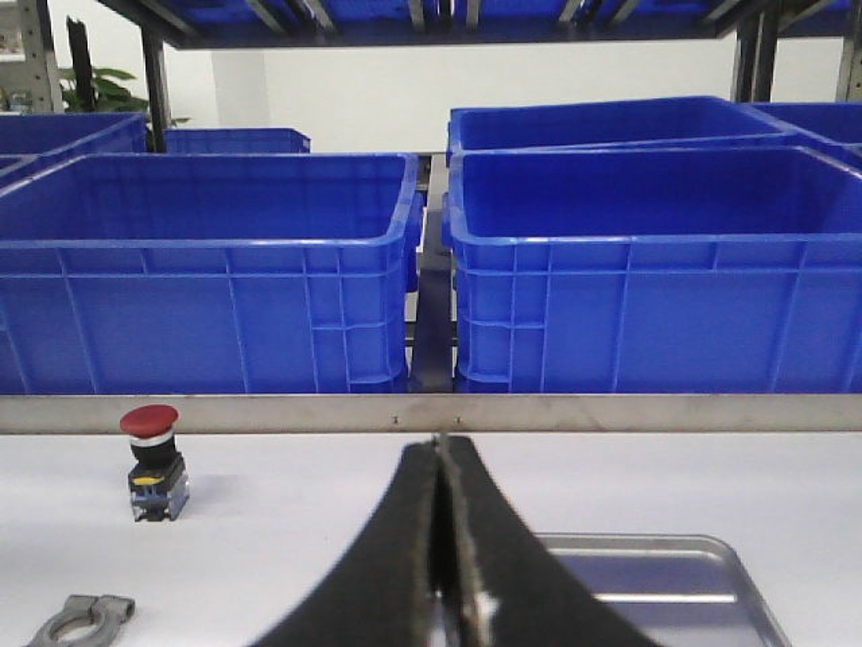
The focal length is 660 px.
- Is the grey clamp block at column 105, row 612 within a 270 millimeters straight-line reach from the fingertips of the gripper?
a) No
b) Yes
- a)
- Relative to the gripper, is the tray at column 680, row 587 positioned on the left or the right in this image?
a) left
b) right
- b)
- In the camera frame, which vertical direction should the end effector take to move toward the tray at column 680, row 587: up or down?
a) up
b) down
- b)
